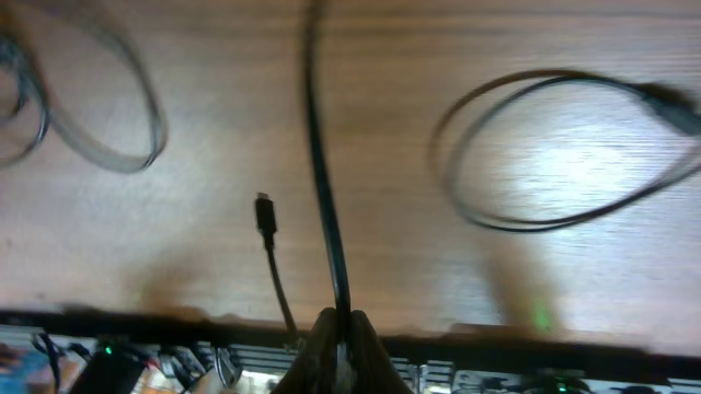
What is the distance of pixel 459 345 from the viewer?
38.0cm

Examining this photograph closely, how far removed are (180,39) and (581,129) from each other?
0.779ft

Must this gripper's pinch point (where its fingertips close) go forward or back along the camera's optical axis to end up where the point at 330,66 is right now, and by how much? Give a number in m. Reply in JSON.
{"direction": "forward", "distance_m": 0.106}

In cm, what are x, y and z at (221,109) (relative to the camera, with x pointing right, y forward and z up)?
(-8.1, 22.8, 5.5)

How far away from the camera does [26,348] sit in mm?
471

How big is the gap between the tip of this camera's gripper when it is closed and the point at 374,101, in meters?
0.149

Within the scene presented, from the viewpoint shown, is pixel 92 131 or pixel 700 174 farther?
pixel 92 131

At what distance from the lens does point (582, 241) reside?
263 millimetres

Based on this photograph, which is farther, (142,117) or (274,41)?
(142,117)

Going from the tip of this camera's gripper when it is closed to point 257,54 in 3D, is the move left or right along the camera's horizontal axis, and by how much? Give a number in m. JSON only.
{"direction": "left", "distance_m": 0.050}

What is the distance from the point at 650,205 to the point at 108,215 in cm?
42.0

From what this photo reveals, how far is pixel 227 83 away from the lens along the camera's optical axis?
0.215m

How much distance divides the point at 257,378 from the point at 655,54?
49.6cm

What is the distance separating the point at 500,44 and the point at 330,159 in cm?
12.1

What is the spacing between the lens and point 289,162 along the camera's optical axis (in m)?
0.249

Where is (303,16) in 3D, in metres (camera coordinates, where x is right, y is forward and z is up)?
(-0.023, 0.185, 0.094)

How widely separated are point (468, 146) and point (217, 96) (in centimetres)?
16.0

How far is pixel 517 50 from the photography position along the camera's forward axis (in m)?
0.183

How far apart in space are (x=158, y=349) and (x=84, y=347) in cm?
10.6

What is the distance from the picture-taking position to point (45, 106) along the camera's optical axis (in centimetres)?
24.3

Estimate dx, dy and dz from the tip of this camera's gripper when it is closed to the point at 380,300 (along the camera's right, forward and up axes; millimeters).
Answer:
(32, 250, -66)

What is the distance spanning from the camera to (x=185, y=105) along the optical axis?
229 mm

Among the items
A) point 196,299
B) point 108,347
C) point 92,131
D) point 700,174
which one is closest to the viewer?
point 700,174

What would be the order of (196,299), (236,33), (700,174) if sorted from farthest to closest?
(196,299) → (700,174) → (236,33)

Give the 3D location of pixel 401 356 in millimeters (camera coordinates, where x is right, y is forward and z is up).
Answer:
(58, 378, -171)

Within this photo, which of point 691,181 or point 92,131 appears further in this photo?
point 92,131

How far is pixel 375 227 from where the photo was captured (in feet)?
0.919
